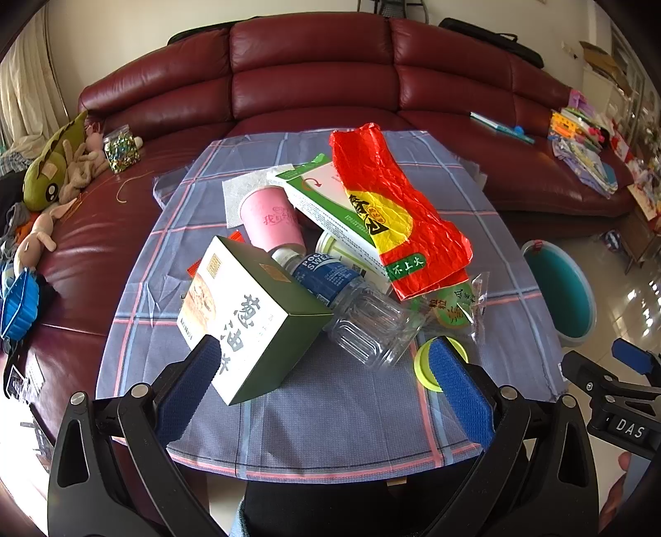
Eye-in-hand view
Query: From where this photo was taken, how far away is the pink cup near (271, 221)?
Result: Maybe 26.8 centimetres.
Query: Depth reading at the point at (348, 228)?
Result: That's 21.8 centimetres.
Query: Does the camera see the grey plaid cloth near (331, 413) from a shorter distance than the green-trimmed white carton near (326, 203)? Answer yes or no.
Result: Yes.
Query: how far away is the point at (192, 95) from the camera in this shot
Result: Somewhere near 79.9 centimetres.
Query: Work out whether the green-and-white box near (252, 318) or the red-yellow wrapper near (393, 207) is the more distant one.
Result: The red-yellow wrapper is the farther one.
